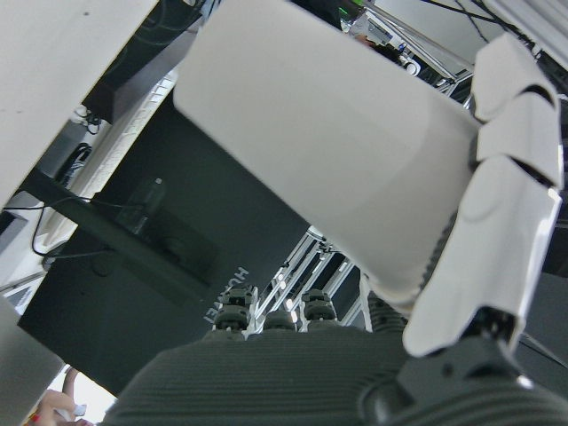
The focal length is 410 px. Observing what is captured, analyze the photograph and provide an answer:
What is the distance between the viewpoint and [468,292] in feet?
0.249

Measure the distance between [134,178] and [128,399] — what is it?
633 mm

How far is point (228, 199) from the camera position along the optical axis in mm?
664

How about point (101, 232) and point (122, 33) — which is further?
point (101, 232)

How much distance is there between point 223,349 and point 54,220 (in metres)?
0.867

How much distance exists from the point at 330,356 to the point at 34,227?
85.2 cm

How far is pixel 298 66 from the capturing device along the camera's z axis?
0.117 meters

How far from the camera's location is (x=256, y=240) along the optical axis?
666 mm

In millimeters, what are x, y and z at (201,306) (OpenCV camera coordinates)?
(-136, 148, 672)

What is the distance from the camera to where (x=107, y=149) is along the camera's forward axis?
2.628ft

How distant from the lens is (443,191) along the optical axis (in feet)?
0.348

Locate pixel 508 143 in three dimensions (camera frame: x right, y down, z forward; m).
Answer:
(0.046, -0.015, 0.085)

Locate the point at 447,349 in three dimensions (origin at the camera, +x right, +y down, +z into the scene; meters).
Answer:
(0.029, 0.024, 0.074)

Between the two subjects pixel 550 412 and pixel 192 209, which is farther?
pixel 192 209

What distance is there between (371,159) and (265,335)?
0.052 metres

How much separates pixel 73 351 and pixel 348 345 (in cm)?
74.0

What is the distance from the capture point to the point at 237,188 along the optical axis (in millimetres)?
664

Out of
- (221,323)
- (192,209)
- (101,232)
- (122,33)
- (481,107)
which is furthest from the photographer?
(192,209)

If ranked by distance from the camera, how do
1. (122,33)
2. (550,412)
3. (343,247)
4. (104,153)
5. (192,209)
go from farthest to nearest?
(104,153) → (192,209) → (122,33) → (343,247) → (550,412)

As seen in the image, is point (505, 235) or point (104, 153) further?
point (104, 153)

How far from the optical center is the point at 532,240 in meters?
0.076

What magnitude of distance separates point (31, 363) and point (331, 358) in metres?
0.893

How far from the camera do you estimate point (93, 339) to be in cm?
69.0
